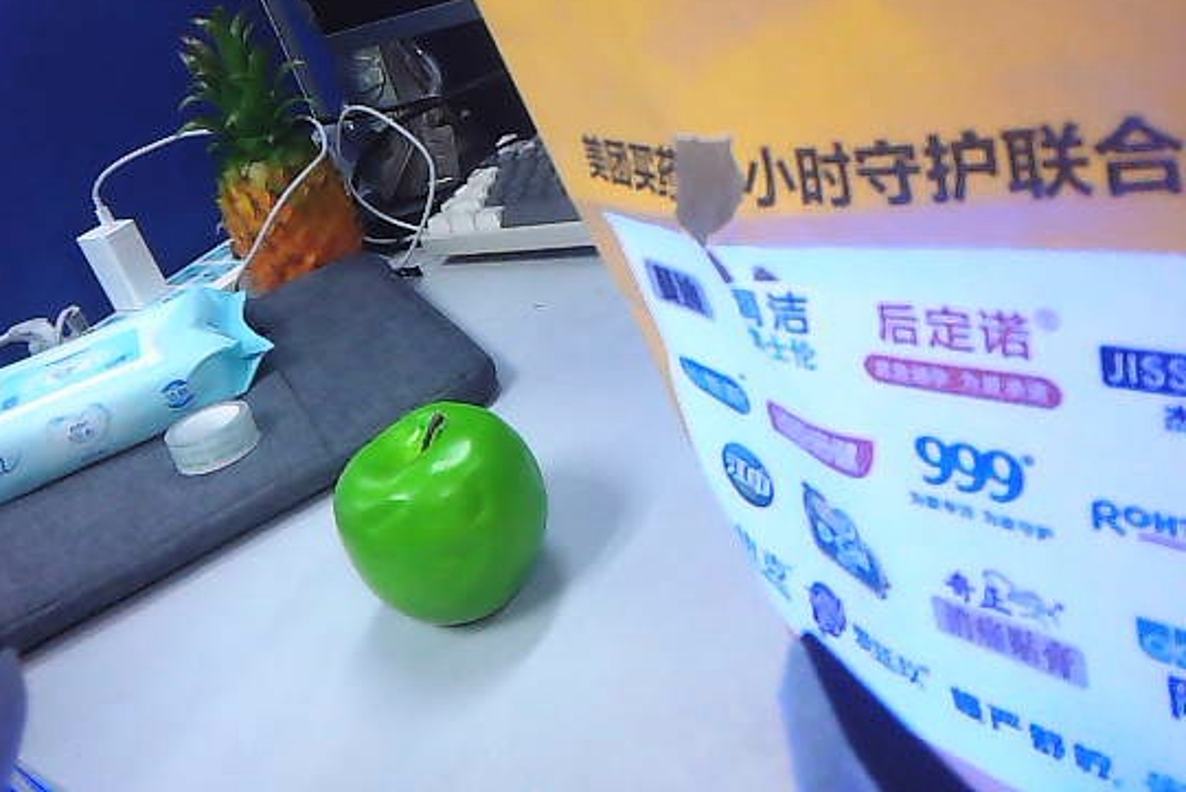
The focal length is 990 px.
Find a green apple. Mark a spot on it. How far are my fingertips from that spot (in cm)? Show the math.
Where the fingertips would meet: at (404, 650), depth ≈ 9.6 cm
Green apple: at (443, 496), depth ≈ 36.2 cm
Forward = object depth − fingertip depth = 36.2 − 9.6 = 26.6 cm
Right of the fingertips ≈ -1.0 cm
Down from the fingertips ≈ 4.8 cm
Total distance = √(forward² + right² + down²) = √(26.6² + (-1.0)² + 4.8²) = 27.0 cm
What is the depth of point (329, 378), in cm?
58.9
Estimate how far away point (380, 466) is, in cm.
38.6
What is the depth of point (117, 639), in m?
0.465
